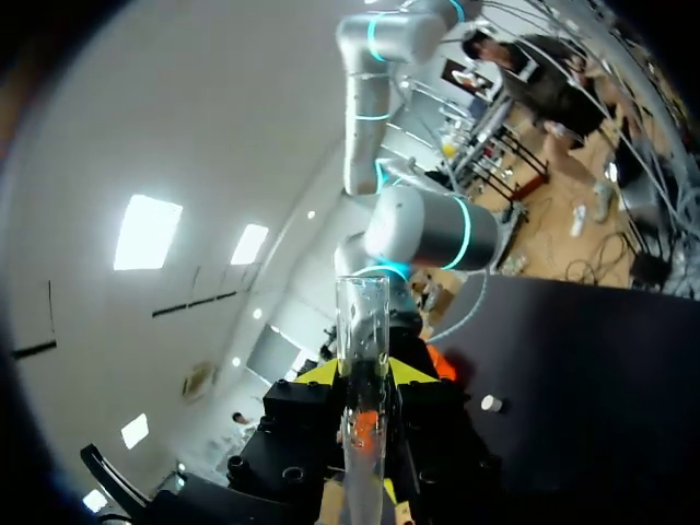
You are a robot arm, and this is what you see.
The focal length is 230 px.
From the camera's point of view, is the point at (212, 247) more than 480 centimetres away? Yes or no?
no

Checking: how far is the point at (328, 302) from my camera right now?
approx. 522 centimetres

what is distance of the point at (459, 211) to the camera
approx. 26 centimetres

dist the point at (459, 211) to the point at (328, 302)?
approx. 510 centimetres

